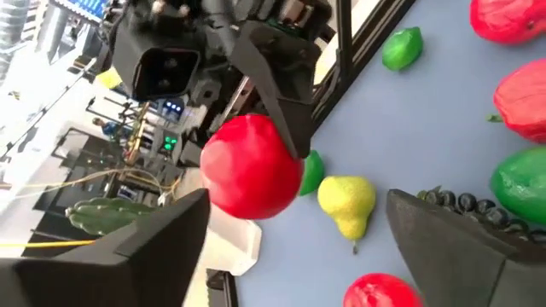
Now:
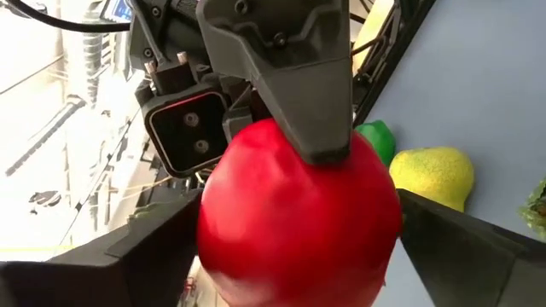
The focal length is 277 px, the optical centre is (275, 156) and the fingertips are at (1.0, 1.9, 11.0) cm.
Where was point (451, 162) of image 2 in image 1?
[361, 187]
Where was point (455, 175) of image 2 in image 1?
[363, 197]
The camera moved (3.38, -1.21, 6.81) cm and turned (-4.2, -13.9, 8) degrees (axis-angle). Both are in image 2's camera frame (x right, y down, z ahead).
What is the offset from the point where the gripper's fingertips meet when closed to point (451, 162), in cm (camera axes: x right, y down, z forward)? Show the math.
Match in image 1: (361, 187)
Lens distortion: small, but the parallax is too slight for a reliable depth
Depth ≈ 27.2 cm
Right of the camera ≈ 17.5 cm
Down from the camera ≈ 0.6 cm
From the fingertips = (right, down, depth) - fingertips = (17.5, 0.6, 27.2) - (1.0, 1.9, 11.0) = (16.5, -1.3, 16.2) cm
Would the fingertips close on that exact spot? no
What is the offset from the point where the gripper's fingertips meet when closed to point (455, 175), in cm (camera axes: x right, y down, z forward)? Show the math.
Match in image 1: (363, 197)
Lens distortion: small
With the camera's turn undone = (363, 197) rotated by (4.2, 13.9, -8) degrees = (448, 161)
Disparity in y = 161 - 175 = -14 px
Pixels from centre = 161 - 156 = 5 px
Depth = (focal length · move down - pixels from centre · move ahead) / disparity = (277 · (-1.21) - 5 · 6.81) / (-14) = (-335.17 - 34.05) / (-14) = -369.22 / (-14) = 26.4 cm
Right of the camera ≈ 17.4 cm
Down from the camera ≈ 1.8 cm
From the fingertips = (right, down, depth) - fingertips = (17.4, 1.8, 26.4) - (1.0, 1.9, 11.0) = (16.4, -0.1, 15.4) cm
Would the fingertips close on that exact spot? no
